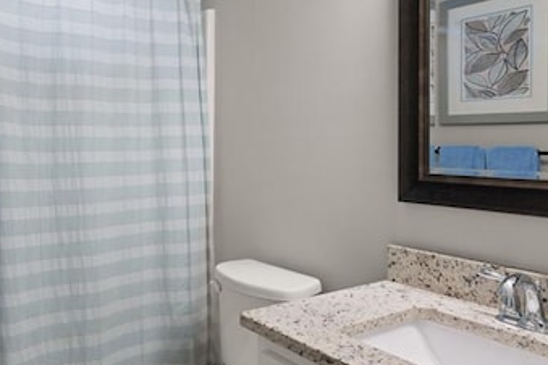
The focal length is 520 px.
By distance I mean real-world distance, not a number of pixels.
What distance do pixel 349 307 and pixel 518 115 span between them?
0.59m

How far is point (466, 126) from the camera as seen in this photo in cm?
138

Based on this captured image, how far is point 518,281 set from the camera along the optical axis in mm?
1229

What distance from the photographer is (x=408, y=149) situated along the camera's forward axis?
146cm

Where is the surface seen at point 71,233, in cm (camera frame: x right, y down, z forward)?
(-73, 18, 178)

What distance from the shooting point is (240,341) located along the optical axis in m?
1.75

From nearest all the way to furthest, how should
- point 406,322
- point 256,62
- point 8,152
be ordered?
point 406,322, point 8,152, point 256,62

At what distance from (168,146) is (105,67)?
1.30 ft

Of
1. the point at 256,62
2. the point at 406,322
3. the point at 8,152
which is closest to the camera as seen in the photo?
the point at 406,322

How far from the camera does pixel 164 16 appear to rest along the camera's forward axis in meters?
1.99

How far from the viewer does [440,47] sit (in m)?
1.40

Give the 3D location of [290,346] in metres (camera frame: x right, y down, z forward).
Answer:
(0.03, 0.32, 1.05)

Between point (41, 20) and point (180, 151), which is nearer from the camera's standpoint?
point (41, 20)

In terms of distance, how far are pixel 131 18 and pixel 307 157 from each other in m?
0.86

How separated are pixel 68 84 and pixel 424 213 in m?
1.23

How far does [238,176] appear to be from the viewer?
2058 mm

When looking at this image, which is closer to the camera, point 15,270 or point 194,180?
point 15,270

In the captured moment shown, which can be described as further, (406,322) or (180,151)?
(180,151)

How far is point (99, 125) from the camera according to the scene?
71.6 inches

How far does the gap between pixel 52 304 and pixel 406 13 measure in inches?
57.8

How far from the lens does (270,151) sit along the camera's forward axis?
6.25ft

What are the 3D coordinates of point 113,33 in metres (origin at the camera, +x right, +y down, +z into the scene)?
(-0.60, -0.56, 1.84)

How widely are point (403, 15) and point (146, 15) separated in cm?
100
